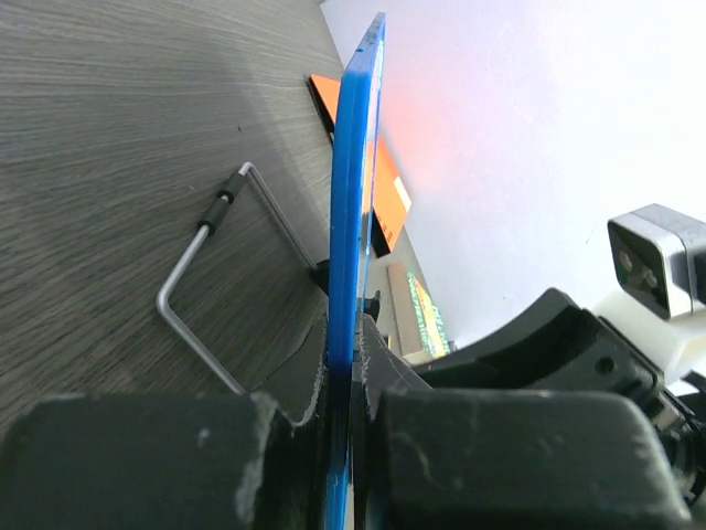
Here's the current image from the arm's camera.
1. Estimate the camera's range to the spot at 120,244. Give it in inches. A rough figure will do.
~7 inches
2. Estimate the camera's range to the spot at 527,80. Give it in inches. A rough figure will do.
~30 inches
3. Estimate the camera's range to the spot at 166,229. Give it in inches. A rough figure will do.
~8 inches
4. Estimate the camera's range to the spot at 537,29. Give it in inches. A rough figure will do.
~28 inches
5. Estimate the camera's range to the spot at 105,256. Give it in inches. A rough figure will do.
~7 inches
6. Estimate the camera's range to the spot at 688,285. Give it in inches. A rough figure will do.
~7 inches
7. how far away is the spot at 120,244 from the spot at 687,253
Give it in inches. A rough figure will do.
~9 inches
